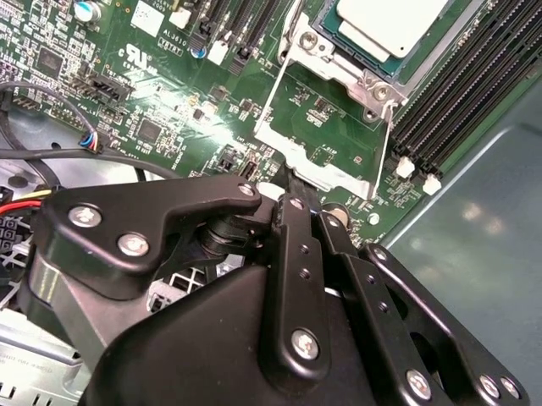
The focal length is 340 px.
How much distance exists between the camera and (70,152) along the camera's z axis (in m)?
0.18

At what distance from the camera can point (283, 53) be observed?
16.9 cm

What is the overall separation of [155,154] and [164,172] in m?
0.01

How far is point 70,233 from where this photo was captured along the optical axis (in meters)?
0.07

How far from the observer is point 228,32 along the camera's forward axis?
0.16 m

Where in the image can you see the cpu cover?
(318, 167)

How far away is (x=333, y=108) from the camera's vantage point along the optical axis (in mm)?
183

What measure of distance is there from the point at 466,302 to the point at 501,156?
0.265 feet

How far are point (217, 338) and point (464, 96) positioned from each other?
0.18m

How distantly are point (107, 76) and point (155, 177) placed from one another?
0.07 m

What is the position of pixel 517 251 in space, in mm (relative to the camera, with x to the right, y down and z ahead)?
(115, 23, 154)

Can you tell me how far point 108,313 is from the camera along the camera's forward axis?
0.07 metres

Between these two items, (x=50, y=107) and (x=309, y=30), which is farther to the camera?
(x=50, y=107)

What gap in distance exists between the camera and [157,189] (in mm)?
91

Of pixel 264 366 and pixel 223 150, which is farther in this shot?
pixel 223 150

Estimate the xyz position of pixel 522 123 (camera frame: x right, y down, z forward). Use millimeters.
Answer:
(132, -40, 173)

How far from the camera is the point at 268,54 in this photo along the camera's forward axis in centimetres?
17.0

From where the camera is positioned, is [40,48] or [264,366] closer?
[264,366]
